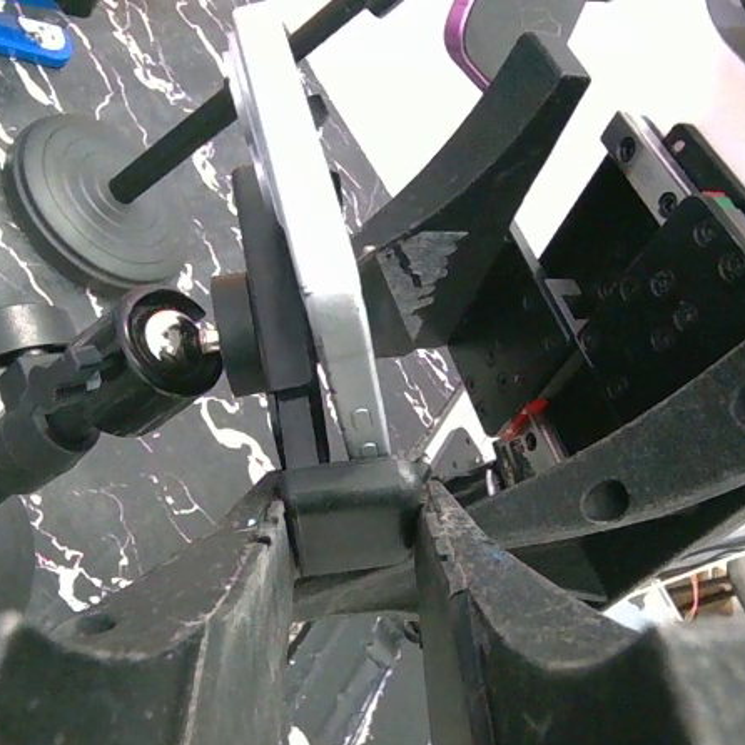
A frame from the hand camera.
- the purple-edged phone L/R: Right.
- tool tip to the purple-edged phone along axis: 18.5 centimeters.
